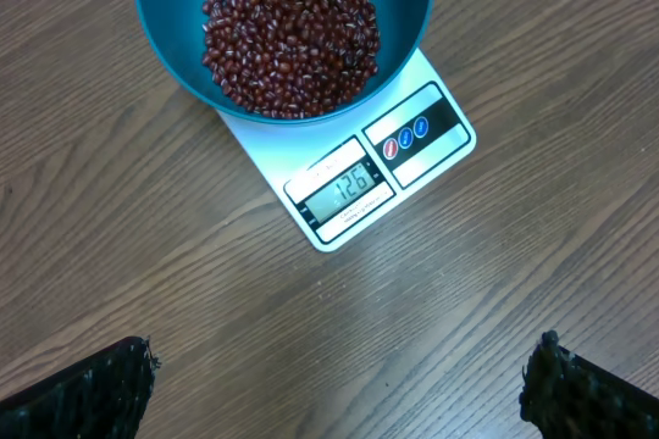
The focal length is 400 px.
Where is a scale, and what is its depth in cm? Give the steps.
Location: (345, 165)
Endpoints: (271, 185), (433, 70)
Apparent span = sqrt((433 - 271)^2 + (185 - 70)^2) = 199 px
Real span ≈ 15.1 cm
Depth = focal length * real span / apparent span = 400 * 15.1 / 199 = 30.4 cm
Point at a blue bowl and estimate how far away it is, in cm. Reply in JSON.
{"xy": [171, 17], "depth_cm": 24.4}
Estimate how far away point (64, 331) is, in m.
0.310
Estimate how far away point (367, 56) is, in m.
0.276
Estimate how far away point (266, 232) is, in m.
0.316
